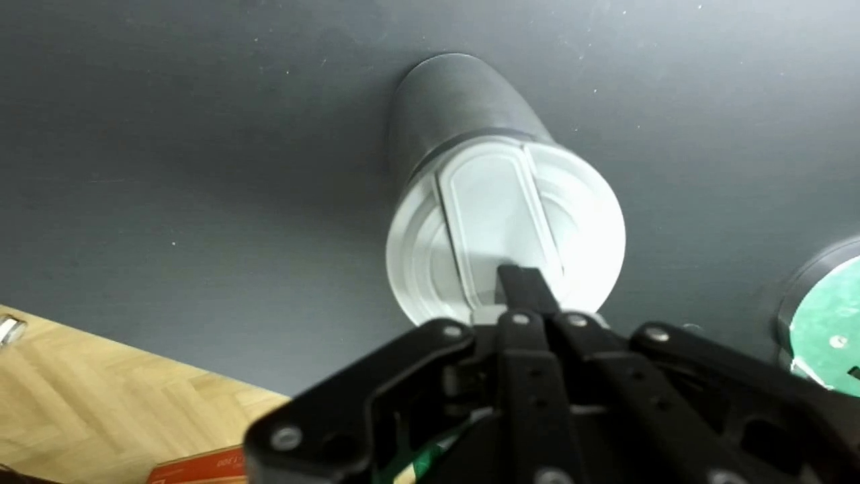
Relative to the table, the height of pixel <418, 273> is 224 millimetres.
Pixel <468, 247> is 233 millimetres above the table.
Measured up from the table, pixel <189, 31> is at 0 millimetres.
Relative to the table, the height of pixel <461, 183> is 220 millimetres.
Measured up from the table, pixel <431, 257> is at 224 millimetres.
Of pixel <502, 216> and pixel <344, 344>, pixel <344, 344> is lower.
